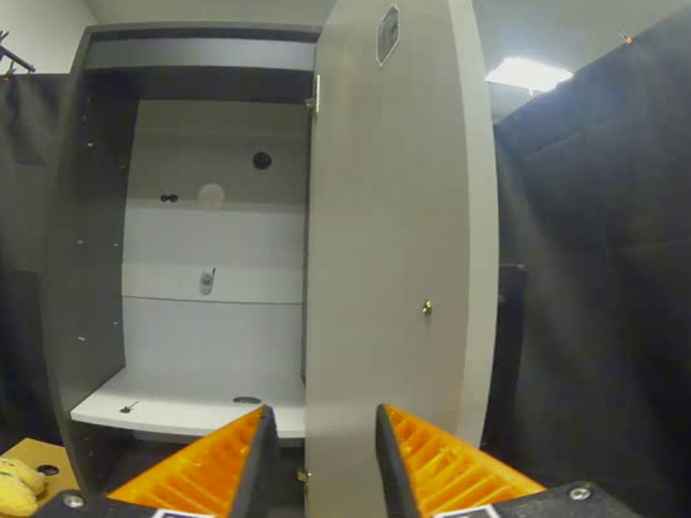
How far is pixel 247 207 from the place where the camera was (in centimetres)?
75.0

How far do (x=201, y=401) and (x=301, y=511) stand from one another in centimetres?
25.3

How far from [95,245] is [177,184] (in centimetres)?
21.9

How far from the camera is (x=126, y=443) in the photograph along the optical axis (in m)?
0.63

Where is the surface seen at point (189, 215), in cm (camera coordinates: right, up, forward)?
(-29.2, 9.1, 72.7)

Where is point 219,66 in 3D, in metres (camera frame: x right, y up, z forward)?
(-0.172, 0.298, 0.481)

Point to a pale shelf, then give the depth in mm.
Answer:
[182,408], 540 mm

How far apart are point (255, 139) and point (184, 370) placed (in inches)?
21.03

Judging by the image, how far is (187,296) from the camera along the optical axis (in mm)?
730

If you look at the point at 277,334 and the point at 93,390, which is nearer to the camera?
the point at 93,390

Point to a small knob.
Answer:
[426, 309]

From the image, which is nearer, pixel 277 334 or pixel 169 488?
pixel 169 488

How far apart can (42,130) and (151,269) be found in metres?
0.51

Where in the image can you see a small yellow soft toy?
(6, 488)

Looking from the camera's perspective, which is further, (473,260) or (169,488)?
(473,260)

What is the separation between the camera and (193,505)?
0.270 feet

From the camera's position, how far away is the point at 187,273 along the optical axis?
2.393 feet

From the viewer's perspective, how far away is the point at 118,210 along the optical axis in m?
0.66

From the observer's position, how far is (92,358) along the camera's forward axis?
0.55 metres

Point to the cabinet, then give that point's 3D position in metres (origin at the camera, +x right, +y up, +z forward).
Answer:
[93, 243], at (-0.400, 0.020, 0.562)

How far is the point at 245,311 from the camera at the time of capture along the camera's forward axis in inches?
29.77
